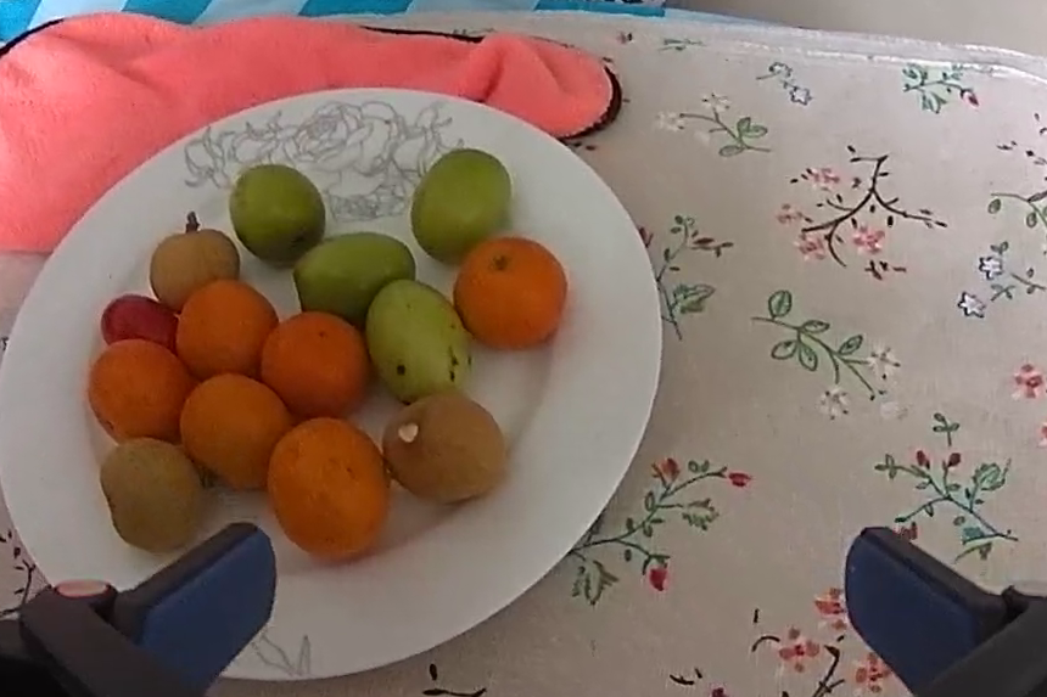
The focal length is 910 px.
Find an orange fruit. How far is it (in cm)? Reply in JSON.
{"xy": [324, 472], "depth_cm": 20.8}
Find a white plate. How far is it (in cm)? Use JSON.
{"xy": [574, 402], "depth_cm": 24.2}
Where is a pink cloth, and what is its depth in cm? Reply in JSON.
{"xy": [73, 105], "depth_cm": 31.4}
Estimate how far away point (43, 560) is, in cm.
21.4
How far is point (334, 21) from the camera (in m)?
0.342
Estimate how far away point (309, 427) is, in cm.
21.5
